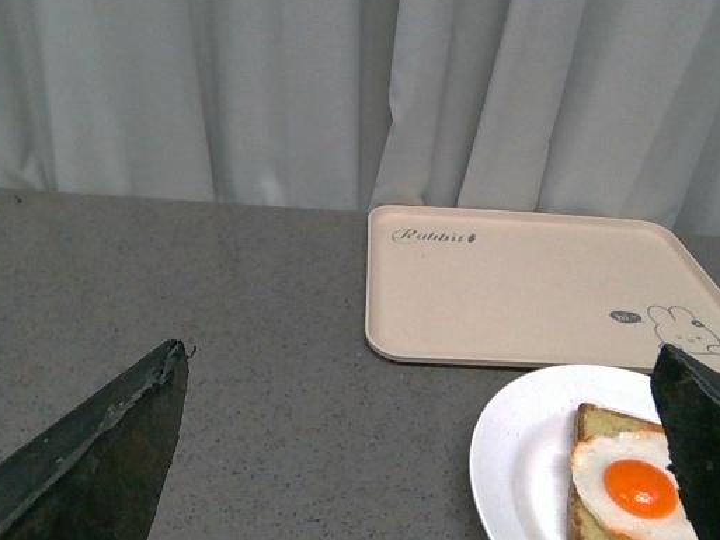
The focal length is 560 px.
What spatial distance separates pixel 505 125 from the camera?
2.057 feet

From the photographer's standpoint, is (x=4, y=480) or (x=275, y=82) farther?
(x=275, y=82)

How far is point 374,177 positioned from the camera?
27.00 inches

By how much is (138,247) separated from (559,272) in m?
0.466

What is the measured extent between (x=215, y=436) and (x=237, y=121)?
0.375 meters

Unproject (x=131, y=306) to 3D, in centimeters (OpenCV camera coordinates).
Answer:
(-21.6, 3.4, 53.0)

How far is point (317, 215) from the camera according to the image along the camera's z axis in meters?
0.696

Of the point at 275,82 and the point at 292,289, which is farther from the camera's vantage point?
the point at 275,82

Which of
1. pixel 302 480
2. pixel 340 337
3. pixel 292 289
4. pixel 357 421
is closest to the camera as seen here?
pixel 302 480

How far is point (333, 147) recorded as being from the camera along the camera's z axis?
0.654 m

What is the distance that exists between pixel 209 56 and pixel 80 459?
0.615 meters

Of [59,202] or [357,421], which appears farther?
[59,202]

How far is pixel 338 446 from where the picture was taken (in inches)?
16.26

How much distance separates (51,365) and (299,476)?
9.20 inches

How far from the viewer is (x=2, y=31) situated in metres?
0.608

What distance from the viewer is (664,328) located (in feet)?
1.814

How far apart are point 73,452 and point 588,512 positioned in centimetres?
36.2

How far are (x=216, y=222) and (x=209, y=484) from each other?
1.168 ft

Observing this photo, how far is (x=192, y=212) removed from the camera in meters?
0.682

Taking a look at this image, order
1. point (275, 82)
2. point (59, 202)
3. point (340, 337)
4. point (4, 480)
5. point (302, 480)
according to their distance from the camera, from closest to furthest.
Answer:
point (4, 480)
point (302, 480)
point (340, 337)
point (275, 82)
point (59, 202)

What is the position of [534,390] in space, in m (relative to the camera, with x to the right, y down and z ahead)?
(0.134, 0.093, 0.431)

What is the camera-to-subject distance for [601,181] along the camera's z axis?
67.7 cm

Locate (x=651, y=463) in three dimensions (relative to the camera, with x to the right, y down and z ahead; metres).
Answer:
(0.195, 0.129, 0.372)
